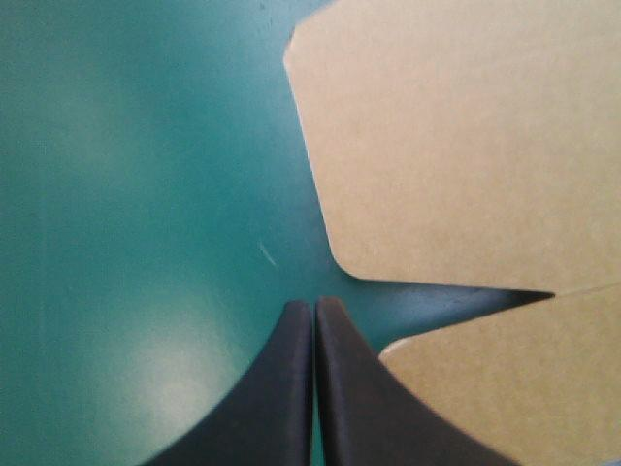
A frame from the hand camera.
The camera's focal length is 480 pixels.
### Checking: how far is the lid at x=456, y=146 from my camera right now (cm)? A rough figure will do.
26

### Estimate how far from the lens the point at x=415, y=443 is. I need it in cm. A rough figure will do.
6

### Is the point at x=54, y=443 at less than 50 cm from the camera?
Yes.

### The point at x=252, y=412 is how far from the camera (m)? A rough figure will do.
0.07

